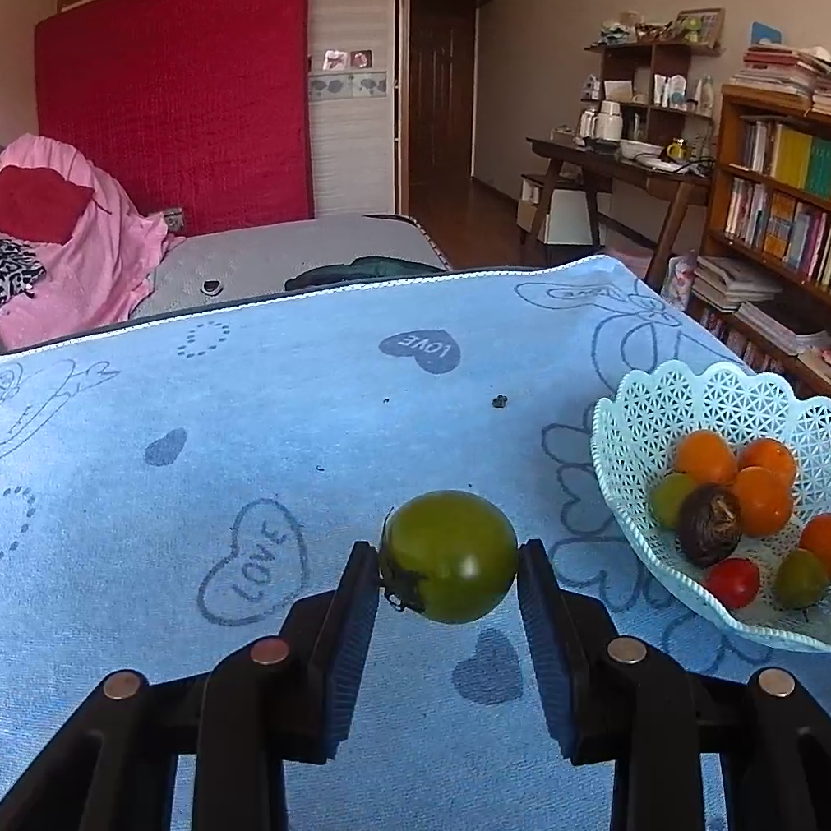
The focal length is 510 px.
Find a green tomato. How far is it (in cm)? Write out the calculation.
Location: (445, 545)
Edges: (380, 557), (516, 557)
Span in pixels = 516 - 380 = 136 px
Physical span ≈ 3.3 cm
Distance = focal length × physical span / span in pixels = 510 × 3.3 / 136 = 12.4 cm
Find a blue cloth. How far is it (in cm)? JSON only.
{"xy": [126, 497], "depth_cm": 26.5}
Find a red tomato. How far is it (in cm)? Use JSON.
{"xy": [733, 582], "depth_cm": 20.0}
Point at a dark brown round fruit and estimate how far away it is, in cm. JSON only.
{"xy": [710, 512], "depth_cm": 21.9}
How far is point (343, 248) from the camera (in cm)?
172.8
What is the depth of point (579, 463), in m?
0.305
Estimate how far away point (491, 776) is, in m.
0.162
